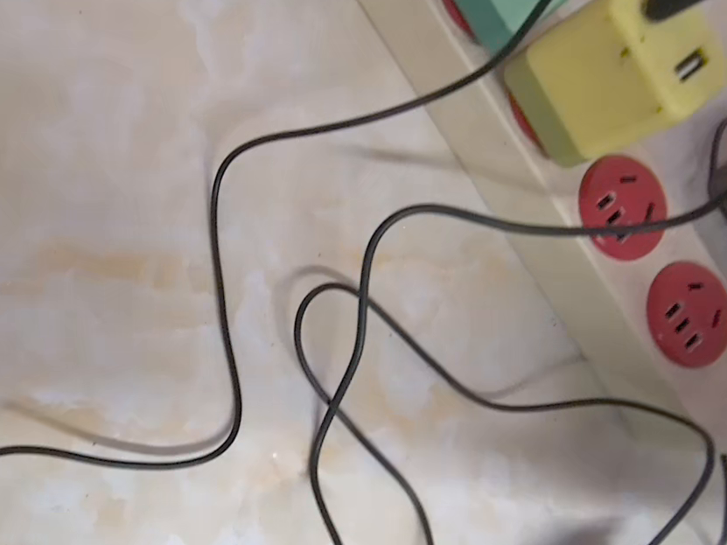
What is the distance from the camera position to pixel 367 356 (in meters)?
0.23

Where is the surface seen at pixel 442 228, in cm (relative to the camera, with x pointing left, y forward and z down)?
(-2.8, 25.3, -1.5)

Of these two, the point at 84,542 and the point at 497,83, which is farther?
the point at 497,83

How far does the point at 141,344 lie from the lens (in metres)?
0.19

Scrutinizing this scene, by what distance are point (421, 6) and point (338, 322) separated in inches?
4.30

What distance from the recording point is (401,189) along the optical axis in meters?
0.25

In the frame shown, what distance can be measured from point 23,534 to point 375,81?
0.20m

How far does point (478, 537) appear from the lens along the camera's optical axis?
23.5cm

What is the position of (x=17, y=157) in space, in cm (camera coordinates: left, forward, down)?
(11.5, 17.8, -3.8)

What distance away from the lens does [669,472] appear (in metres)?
0.28

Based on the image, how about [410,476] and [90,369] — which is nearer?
[90,369]

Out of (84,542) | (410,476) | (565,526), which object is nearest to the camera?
(84,542)

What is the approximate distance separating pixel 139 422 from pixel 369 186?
122mm

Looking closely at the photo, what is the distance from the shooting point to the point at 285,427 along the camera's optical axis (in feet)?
0.68

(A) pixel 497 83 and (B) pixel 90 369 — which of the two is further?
(A) pixel 497 83

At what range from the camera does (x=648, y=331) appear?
0.25 m

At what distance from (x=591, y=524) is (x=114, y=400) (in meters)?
0.20

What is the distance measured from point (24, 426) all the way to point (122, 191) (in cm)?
8.2

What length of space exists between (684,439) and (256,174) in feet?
0.62

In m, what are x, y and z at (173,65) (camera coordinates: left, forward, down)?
(0.069, 0.212, -0.071)

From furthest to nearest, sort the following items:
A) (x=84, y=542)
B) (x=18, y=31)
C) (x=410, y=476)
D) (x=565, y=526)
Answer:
(x=565, y=526), (x=410, y=476), (x=18, y=31), (x=84, y=542)

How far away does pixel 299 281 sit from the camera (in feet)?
0.72

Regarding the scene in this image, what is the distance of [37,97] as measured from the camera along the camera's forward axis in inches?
7.30
